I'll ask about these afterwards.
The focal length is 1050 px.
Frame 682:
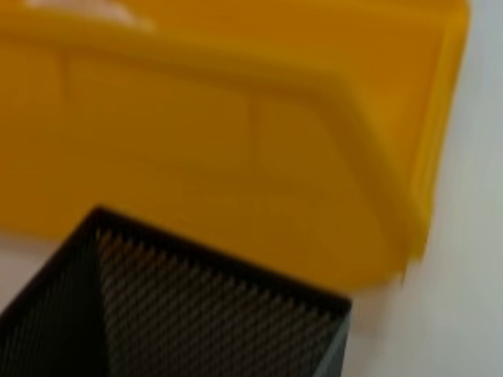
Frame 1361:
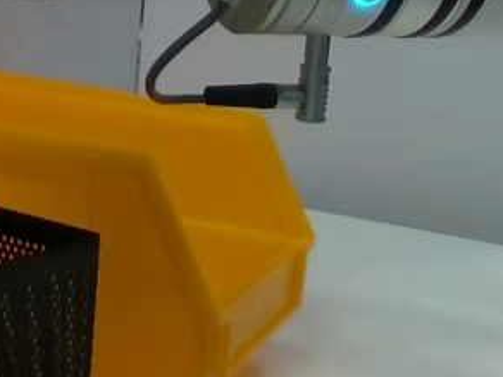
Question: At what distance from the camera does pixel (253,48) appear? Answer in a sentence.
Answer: I'd say 90.1 centimetres.

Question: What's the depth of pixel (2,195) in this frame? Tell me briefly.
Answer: Around 43.3 centimetres.

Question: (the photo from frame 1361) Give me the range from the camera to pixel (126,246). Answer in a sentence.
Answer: That's 41.8 centimetres.

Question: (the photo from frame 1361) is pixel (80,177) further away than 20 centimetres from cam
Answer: Yes.

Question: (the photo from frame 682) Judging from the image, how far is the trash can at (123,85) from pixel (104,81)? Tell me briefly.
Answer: Just about 0.6 centimetres.

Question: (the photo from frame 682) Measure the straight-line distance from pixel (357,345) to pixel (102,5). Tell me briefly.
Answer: Straight line: 18.3 centimetres.

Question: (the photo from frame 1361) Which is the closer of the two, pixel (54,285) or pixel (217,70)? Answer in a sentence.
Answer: The closer one is pixel (54,285).

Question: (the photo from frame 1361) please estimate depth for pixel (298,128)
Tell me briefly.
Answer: Approximately 91.0 centimetres.

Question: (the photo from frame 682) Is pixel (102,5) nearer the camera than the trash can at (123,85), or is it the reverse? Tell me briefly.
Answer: Going with the trash can at (123,85).

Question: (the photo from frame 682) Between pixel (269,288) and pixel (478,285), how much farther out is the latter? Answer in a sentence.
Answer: The gap is 14.4 centimetres.

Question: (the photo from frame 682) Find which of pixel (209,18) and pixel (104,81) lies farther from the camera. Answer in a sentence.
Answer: Pixel (209,18) sits farther back.

